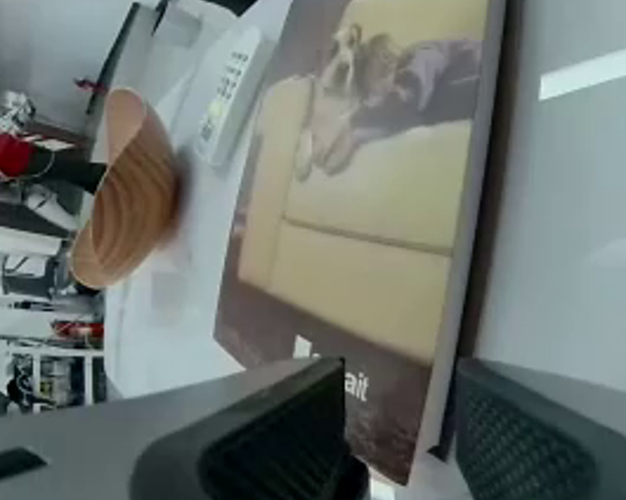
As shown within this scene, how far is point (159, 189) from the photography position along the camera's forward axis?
349 millimetres

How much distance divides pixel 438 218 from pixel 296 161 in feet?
0.293

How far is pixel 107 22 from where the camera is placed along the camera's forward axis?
3698mm

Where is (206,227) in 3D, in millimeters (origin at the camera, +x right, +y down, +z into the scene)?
(-98, -19, 335)

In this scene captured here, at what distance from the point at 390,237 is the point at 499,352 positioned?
0.201ft

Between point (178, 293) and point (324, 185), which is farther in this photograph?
point (178, 293)

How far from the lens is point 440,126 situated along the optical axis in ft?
0.377

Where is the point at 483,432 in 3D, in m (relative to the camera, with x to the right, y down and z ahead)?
(0.043, 0.051, 0.087)

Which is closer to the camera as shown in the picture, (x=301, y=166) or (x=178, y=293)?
(x=301, y=166)

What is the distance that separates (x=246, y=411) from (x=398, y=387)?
0.064 meters

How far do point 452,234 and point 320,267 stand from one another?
6.6 cm

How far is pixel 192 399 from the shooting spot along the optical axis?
84 mm

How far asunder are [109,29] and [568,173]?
532.1 cm

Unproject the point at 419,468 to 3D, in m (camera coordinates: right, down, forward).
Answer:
(0.042, 0.099, 0.146)

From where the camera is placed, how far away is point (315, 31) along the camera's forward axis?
0.180 m

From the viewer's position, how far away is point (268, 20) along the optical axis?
0.299 meters

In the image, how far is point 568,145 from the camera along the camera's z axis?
0.104 m

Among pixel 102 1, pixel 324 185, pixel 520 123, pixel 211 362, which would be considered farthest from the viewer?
pixel 102 1

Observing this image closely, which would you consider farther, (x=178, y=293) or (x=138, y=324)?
(x=138, y=324)

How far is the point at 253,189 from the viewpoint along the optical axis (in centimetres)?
21.1

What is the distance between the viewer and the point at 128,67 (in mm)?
3433

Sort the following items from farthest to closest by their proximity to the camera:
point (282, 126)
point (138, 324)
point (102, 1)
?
1. point (102, 1)
2. point (138, 324)
3. point (282, 126)

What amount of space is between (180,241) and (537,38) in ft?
1.207
